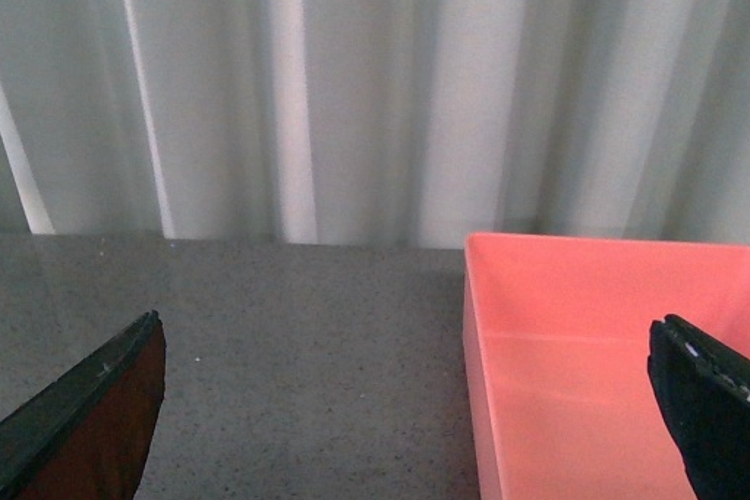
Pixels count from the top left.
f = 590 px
Would you say the end effector should go up or down, in its camera view, to point directly at the pink bin at x=580, y=465?
down
How far should the end effector advance along its axis to be level with the pink bin at x=580, y=465, in m? Digits only.
0.19
Exercise: find the lateral displacement from the fingertips to the pink bin at x=580, y=465. I need it in m.
0.16 right
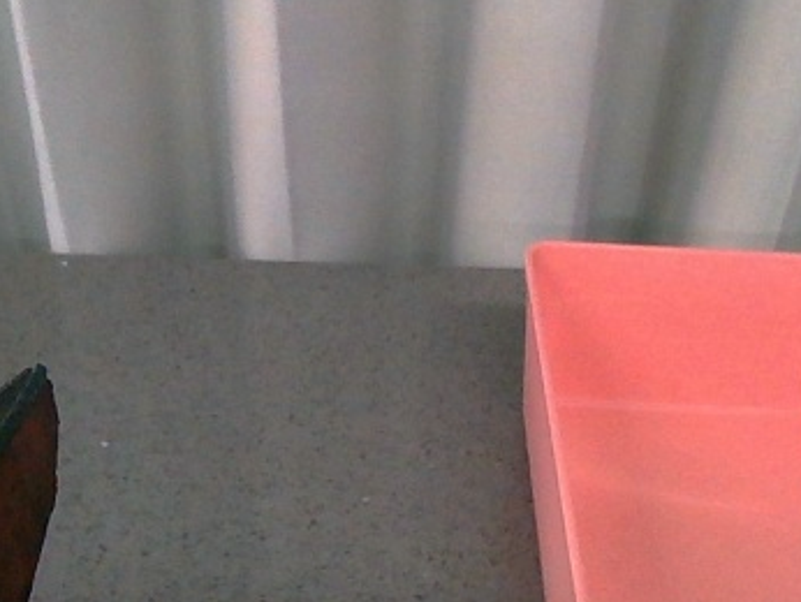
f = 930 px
Would you say the end effector should go up or down, in its camera view, to point directly at the pink bin at x=709, y=598?
down
How far should the end effector advance along its axis to be level with the pink bin at x=709, y=598, in m? Digits only.
0.20
Exercise: find the lateral displacement from the fingertips to the pink bin at x=709, y=598. I need it in m.
0.16 right
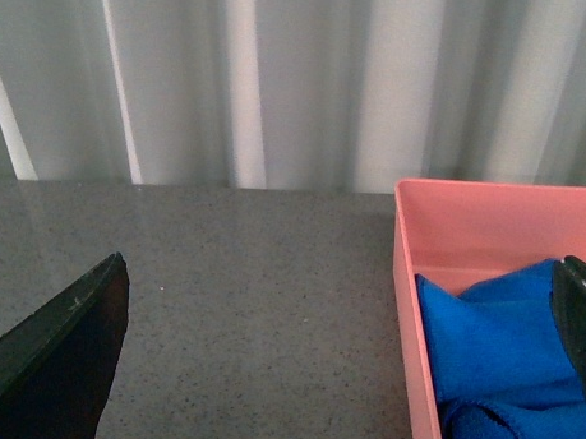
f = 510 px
Would you say the end effector should go up or down, in its camera view, to point directly at the towel at x=508, y=387?
down
How far should the end effector advance along its axis to be level with the towel at x=508, y=387, in m? Digits only.
0.15
Exercise: find the lateral displacement from the fingertips to the towel at x=508, y=387. I need it in m.
0.14 right
